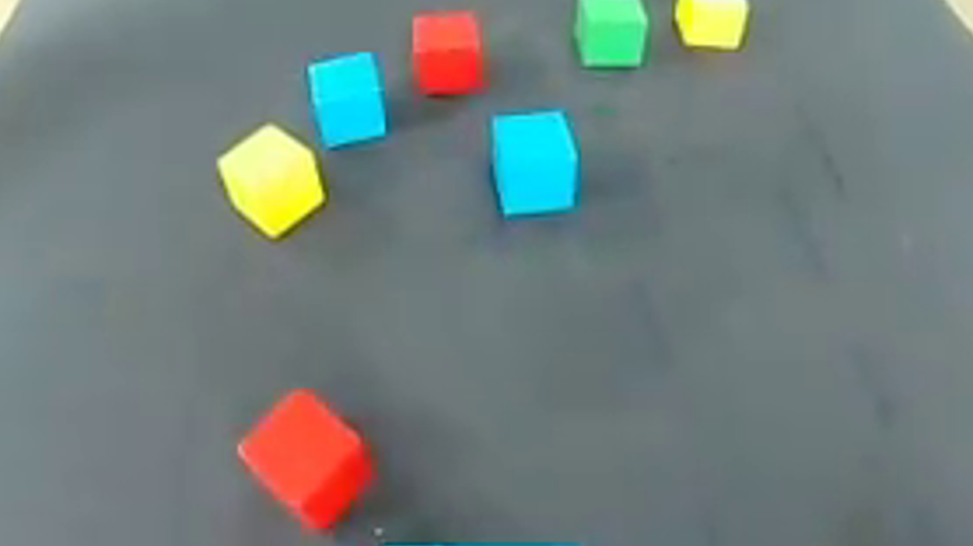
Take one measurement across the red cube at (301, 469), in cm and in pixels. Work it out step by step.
Real span ≈ 3.3 cm
Endpoints: (276, 498), (346, 420)
Span in pixels = √((346 − 276)² + (498 − 420)²) = 105 px
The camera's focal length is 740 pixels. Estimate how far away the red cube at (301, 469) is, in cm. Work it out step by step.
Distance = focal length × real span ÷ span in pixels = 740 × 3.3 ÷ 105 = 23.3 cm
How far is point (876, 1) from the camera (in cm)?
40.7
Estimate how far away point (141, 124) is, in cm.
34.7
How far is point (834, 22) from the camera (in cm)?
39.0
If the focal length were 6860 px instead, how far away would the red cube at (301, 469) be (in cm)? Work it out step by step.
Distance = focal length × real span ÷ span in pixels = 6860 × 3.3 ÷ 105 = 215.6 cm
